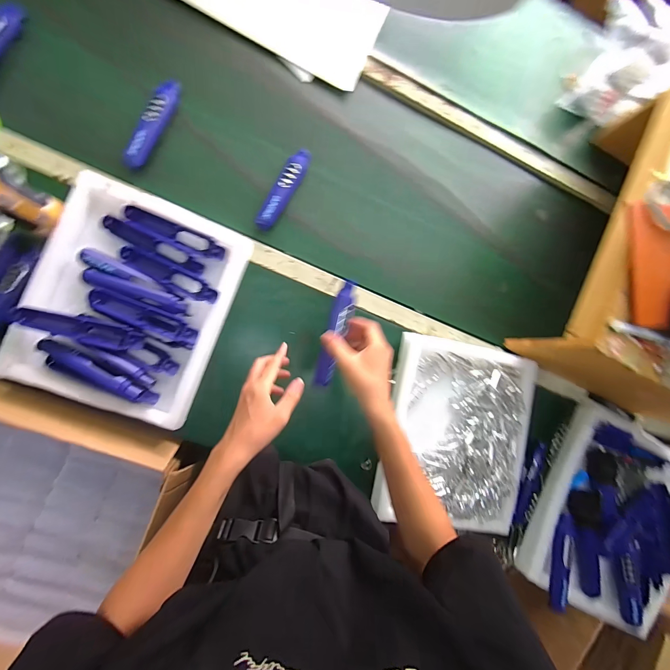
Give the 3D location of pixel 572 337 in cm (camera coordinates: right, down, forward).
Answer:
(40.2, 0.4, 52.6)

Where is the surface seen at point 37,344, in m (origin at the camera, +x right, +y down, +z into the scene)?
(-0.469, 0.015, 0.489)

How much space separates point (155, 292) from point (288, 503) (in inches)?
15.72

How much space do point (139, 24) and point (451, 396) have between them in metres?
0.92

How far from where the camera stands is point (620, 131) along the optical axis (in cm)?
66.1

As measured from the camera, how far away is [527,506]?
2.168 feet

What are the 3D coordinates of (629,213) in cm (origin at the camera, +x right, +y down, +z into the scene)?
(47.8, -19.7, 50.4)

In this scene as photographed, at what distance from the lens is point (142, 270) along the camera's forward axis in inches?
20.85

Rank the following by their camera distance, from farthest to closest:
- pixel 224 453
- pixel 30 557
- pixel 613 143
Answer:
pixel 613 143
pixel 30 557
pixel 224 453

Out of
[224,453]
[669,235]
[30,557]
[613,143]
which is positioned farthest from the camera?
[613,143]

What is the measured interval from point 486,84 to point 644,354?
70.9 cm

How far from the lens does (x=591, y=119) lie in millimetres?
736

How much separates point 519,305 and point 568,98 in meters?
0.48

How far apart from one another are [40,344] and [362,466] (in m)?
0.59

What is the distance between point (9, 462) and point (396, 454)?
2.139ft

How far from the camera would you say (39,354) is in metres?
0.49

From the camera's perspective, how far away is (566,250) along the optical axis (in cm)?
71.2

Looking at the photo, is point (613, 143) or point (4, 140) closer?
point (4, 140)

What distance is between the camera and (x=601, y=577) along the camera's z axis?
0.59 meters

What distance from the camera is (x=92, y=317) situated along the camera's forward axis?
20.09 inches

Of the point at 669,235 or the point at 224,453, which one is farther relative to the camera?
the point at 669,235

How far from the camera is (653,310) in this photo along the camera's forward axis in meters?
0.47
